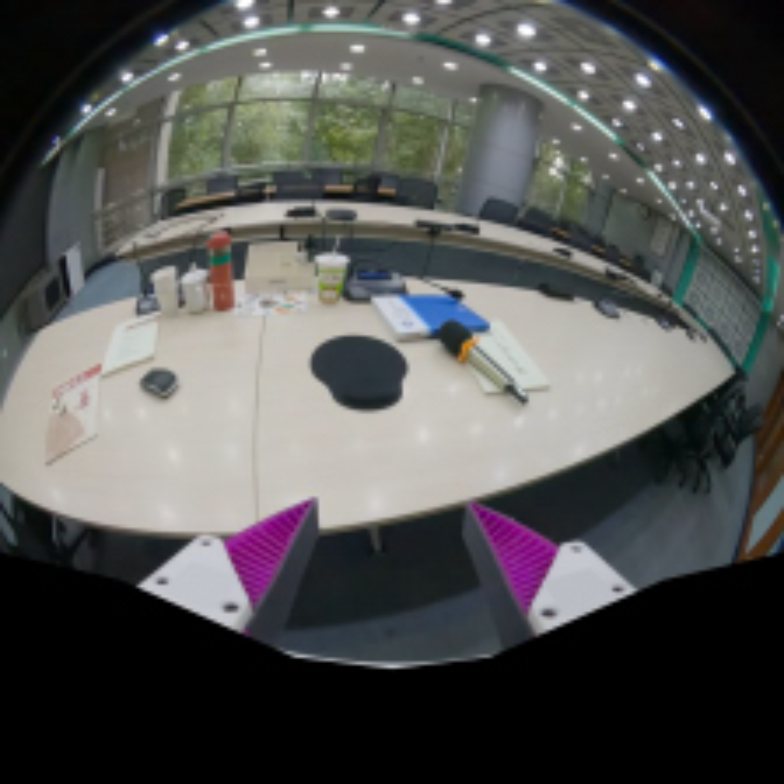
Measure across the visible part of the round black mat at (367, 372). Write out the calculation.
Real size ~ 19.2 cm
Endpoints: (313, 372), (404, 372)
Size in pixels = 404 - 313 = 91 px
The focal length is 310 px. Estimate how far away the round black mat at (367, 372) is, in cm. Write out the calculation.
Distance from the camera = focal length * real size / size in pixels = 310 * 19.2 / 91 = 65.4 cm
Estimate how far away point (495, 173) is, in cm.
328.2
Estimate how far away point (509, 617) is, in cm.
7.4
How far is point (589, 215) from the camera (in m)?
5.86
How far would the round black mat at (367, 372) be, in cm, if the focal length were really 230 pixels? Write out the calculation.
Distance from the camera = focal length * real size / size in pixels = 230 * 19.2 / 91 = 48.5 cm
